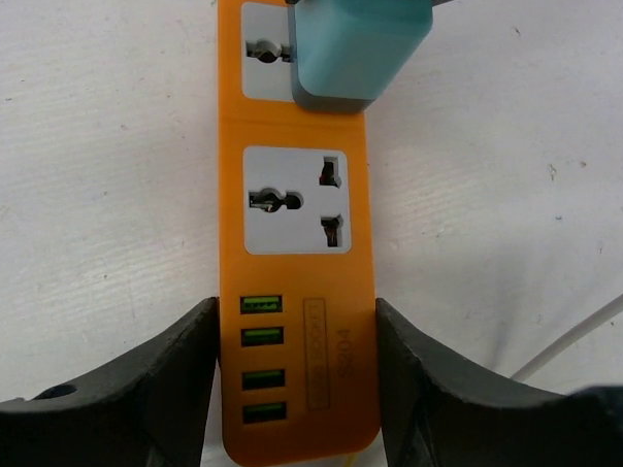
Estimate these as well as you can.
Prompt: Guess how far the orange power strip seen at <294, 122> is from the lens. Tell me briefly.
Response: Its depth is about 12.7 centimetres.

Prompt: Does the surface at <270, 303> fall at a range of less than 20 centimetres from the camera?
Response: Yes.

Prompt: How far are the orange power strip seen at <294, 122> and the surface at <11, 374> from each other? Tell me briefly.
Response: Just about 13.5 centimetres.

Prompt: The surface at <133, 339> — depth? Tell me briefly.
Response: I'd estimate 14.9 centimetres.

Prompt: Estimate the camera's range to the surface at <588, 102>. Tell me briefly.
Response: Estimated at 17.5 centimetres.

